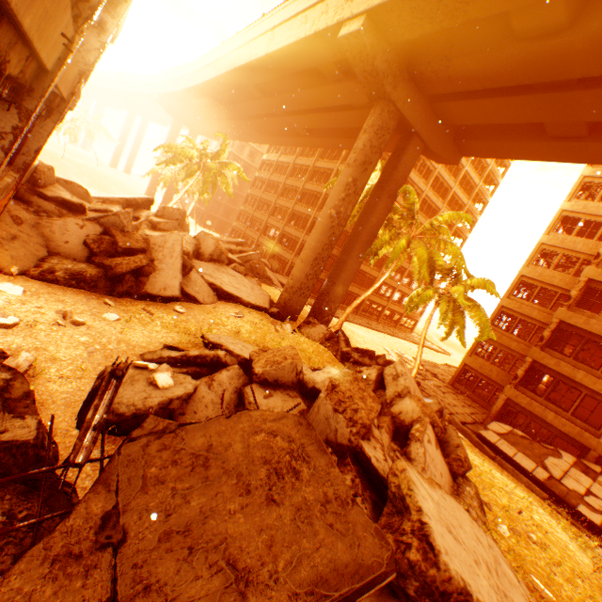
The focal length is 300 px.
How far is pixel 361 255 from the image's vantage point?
19.9m

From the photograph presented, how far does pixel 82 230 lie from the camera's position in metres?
11.0

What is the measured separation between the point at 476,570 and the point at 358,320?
33.1 meters

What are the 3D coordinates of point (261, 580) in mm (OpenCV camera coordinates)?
(-365, 2555, 2748)

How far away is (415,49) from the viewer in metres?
15.3

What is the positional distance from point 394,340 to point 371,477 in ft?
105

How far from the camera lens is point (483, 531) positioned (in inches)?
212

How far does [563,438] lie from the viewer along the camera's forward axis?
17969 millimetres

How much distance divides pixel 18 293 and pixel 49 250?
8.68ft

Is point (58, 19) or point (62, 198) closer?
point (58, 19)

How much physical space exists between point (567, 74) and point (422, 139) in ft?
24.1

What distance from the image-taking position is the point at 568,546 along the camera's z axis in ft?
32.2

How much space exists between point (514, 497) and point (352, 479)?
9873 mm

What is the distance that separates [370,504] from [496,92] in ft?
60.5

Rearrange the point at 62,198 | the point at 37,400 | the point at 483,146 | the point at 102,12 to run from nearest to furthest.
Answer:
the point at 37,400, the point at 102,12, the point at 62,198, the point at 483,146

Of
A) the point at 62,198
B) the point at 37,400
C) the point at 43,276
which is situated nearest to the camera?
the point at 37,400

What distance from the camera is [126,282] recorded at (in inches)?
435

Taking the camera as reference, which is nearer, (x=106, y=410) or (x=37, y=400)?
(x=106, y=410)

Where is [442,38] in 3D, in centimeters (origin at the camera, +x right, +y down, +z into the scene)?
(665, -1235, 1414)

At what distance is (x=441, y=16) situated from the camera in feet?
38.9

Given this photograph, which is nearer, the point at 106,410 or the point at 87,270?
the point at 106,410

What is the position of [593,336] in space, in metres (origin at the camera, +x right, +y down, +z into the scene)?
(17.60, 2.13, 18.14)

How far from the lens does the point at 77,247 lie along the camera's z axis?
10625 millimetres
